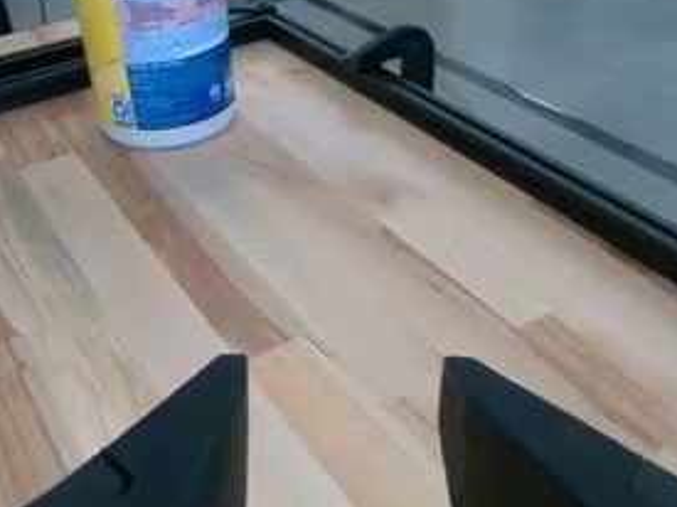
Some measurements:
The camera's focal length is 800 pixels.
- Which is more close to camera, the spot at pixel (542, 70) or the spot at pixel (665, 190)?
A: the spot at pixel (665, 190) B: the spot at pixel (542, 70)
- A
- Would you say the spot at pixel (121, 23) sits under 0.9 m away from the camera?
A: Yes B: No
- A
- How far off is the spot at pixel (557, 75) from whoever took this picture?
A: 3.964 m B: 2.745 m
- B
